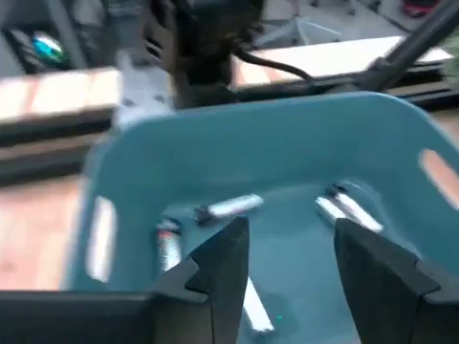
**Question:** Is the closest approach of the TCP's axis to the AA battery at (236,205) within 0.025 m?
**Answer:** No

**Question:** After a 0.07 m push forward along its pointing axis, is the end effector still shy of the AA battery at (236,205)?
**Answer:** Yes

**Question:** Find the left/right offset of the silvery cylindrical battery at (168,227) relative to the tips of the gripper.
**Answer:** Best guess: 0.076 m left.

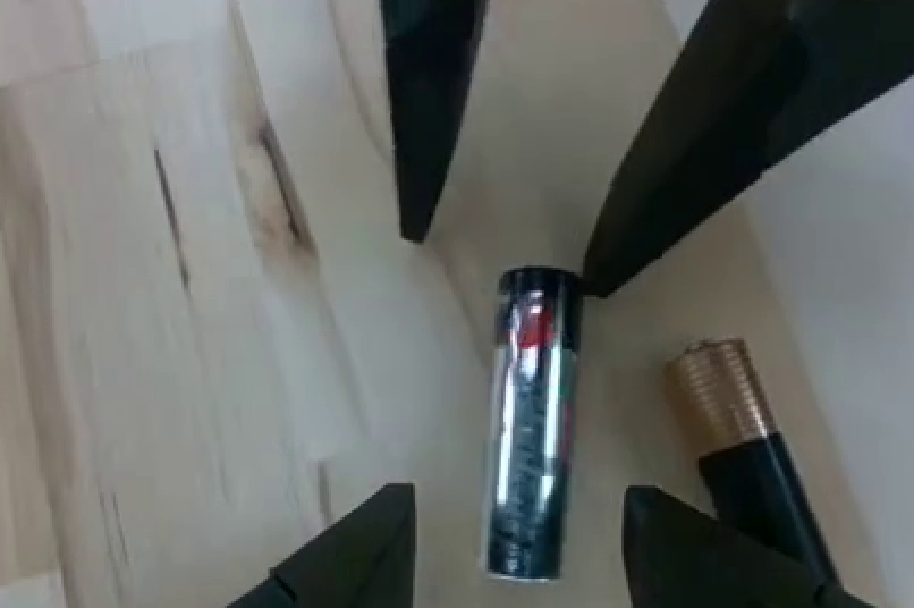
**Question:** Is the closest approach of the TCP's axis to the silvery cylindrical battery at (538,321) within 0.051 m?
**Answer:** Yes

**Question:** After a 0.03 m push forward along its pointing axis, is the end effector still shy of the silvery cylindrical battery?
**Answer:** No

